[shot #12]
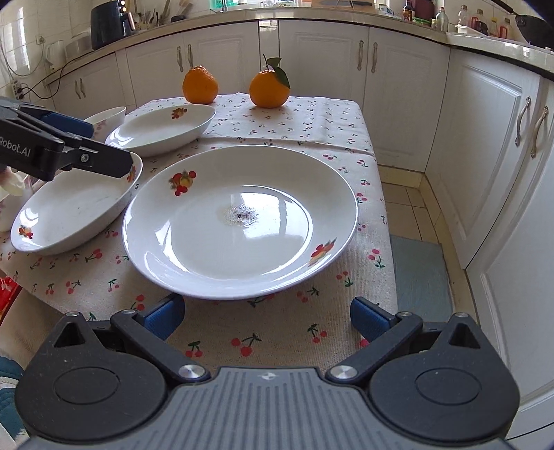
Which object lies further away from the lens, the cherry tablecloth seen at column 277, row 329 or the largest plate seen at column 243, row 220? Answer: the largest plate
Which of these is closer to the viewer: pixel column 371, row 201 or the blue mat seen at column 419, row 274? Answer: pixel column 371, row 201
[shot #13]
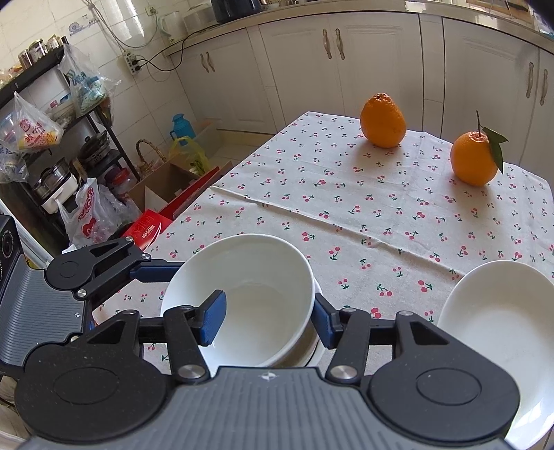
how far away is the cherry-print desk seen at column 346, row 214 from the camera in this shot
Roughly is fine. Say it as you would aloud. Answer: thirty-two centimetres
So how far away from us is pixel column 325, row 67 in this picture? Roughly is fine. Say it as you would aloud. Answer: ninety-four centimetres
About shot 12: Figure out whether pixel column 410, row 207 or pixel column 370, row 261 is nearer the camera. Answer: pixel column 370, row 261
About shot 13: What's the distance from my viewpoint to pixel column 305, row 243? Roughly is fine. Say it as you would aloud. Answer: thirty-one centimetres
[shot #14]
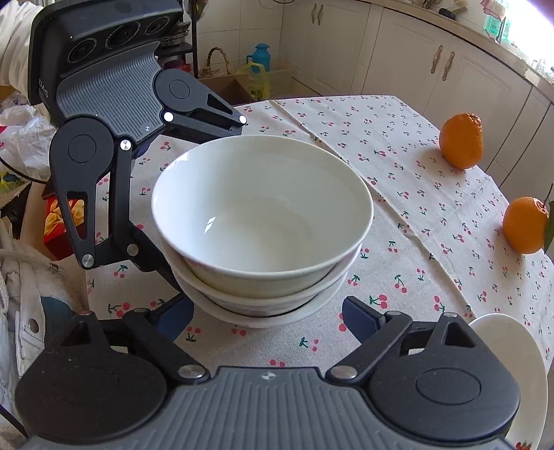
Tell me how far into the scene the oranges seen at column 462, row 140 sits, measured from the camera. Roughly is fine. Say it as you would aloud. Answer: twenty-nine centimetres
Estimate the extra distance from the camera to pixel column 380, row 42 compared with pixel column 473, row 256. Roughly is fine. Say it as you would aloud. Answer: sixty-four centimetres
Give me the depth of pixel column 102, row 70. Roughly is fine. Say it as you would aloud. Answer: eleven centimetres
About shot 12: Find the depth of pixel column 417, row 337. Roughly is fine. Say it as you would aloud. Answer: eight centimetres
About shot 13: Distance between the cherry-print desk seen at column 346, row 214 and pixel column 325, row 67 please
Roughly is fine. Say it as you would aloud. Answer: ninety-six centimetres
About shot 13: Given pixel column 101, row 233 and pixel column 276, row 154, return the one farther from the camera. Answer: pixel column 101, row 233
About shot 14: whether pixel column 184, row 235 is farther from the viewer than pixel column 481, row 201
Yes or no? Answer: no
